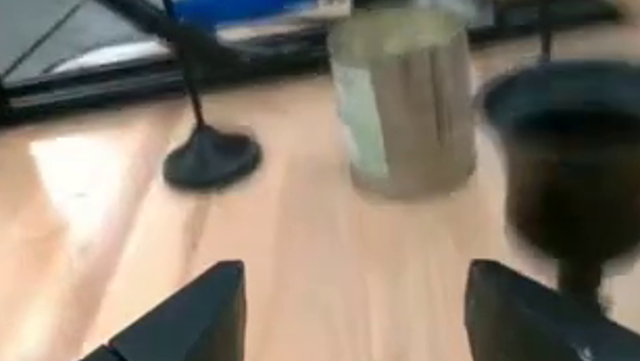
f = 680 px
- Estimate the camera's range to pixel (326, 136). Tell me briefly.
- I'd estimate 18.5 inches.
- camera to pixel (638, 282) distance pls
Tell me briefly.
- Close to 12.0 inches.
- Where along the depth axis is pixel (361, 299), counting from the camera? Tell me briefly.
- The camera is 12.8 inches from pixel (361, 299).
- I need to know: is pixel (84, 142) nearer the camera than pixel (7, 337) is?
- No
- Give the 3D distance separating pixel (361, 299) and pixel (109, 280). Tell me briefly.
- Approximately 5.8 inches.
- Check if pixel (499, 339) is closer to camera than pixel (109, 280).
- Yes
